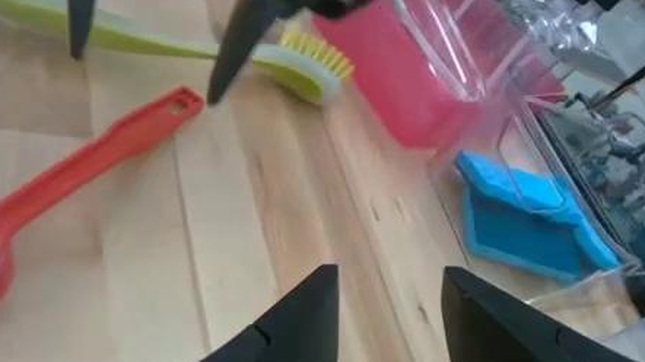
I'd like to know which is nearer the camera: the spot at pixel (2, 6) or the spot at pixel (378, 8). The spot at pixel (2, 6).
Let me know the depth of the spot at pixel (167, 29). Give it in cm. No need to be exact. Approximately 36 centimetres.
What distance separates the spot at pixel (311, 190) from the camera in cm? No need to be exact. Looks like 34 centimetres.
Estimate how far from the lens the spot at pixel (488, 40) is. Give it in cm. No need to be exact. The camera is 49 centimetres from the spot at pixel (488, 40).
How far back from the lens is the spot at pixel (457, 73) in cm? No need to be exact. 40 centimetres, roughly.
depth of the spot at pixel (216, 123)
Give it in cm. No need to be exact. Depth: 33 centimetres.
